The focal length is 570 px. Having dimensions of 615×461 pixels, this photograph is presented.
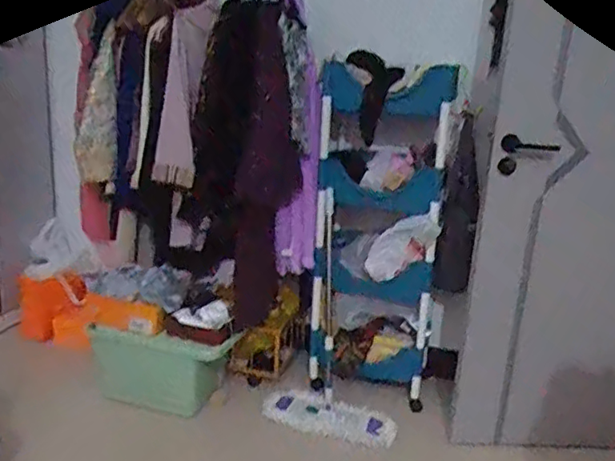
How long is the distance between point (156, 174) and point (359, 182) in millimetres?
634

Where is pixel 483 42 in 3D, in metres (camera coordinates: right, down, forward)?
(0.526, -0.564, 1.718)

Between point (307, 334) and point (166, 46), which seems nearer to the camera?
point (166, 46)

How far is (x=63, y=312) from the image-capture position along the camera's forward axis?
215.8cm

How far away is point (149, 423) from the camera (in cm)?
207.7

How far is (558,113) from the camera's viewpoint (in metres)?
1.485

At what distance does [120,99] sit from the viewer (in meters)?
1.684

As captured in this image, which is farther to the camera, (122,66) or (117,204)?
(117,204)

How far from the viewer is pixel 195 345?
1888mm

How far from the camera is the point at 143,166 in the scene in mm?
1784

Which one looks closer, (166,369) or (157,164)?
(157,164)

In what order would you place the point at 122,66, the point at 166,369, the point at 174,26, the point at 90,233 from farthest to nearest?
the point at 90,233 → the point at 166,369 → the point at 122,66 → the point at 174,26

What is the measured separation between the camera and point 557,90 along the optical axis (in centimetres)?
146.0

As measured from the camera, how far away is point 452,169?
5.925 ft

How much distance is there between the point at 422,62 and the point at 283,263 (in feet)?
2.644

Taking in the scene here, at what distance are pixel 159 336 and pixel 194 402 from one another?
336 mm

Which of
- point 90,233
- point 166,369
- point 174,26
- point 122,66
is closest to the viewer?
point 174,26

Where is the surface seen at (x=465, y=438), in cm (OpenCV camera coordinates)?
(48.5, 64.0, 176.2)

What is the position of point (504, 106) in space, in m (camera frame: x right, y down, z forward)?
(0.506, -0.317, 1.473)

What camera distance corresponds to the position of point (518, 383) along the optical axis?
174.6 cm

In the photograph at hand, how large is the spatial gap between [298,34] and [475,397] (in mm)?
1209

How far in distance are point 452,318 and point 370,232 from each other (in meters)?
0.427

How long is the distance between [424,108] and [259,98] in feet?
1.613
